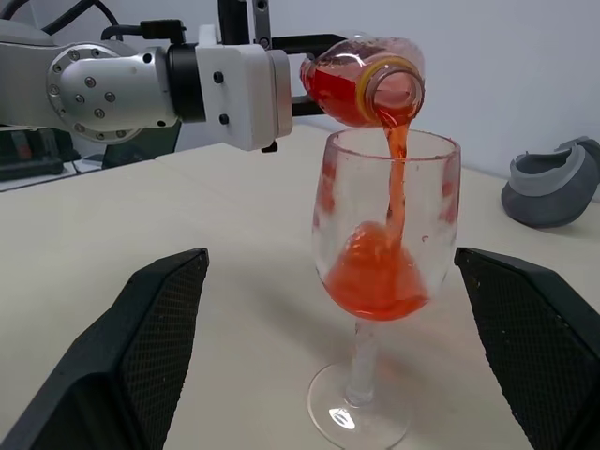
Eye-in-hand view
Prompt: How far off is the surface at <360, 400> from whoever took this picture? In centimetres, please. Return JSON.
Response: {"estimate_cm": 23.2}

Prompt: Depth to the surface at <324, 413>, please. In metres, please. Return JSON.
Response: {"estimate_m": 0.227}

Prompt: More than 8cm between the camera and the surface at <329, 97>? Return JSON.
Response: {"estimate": true}

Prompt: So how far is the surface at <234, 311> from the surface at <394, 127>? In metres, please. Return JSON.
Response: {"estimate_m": 0.202}

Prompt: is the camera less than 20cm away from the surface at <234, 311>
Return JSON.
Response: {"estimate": false}

